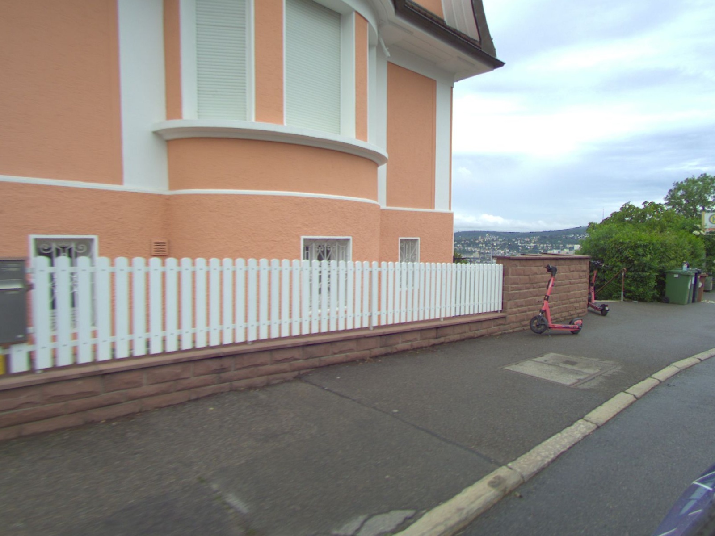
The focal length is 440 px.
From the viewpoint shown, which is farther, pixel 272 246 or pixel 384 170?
pixel 384 170

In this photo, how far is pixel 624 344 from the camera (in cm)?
744

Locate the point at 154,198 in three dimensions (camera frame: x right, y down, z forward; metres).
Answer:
(-2.55, -0.84, 5.52)

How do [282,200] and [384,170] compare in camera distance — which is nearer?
[282,200]

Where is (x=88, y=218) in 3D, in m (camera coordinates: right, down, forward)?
(-3.07, -0.54, 5.01)

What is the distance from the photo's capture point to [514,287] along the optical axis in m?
8.02

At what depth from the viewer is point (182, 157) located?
18.1ft

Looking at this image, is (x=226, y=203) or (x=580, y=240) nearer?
(x=226, y=203)

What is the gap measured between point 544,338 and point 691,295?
8981 mm

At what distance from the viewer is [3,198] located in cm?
448

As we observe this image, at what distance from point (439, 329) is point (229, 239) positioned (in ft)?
10.5

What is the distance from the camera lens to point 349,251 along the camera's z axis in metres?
6.64

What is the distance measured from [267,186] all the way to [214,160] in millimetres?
710

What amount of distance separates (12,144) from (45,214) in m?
0.74

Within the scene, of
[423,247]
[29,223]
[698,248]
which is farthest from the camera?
[698,248]

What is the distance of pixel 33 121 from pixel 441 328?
5.57 m

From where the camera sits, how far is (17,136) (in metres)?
4.57

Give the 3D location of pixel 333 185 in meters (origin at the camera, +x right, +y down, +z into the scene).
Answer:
(-0.35, -1.13, 6.30)

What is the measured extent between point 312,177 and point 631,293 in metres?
11.8

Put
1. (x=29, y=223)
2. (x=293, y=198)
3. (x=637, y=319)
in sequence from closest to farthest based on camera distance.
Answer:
(x=29, y=223), (x=293, y=198), (x=637, y=319)

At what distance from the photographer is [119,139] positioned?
525 cm

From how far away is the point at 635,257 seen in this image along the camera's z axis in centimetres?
1352

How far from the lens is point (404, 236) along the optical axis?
29.4ft
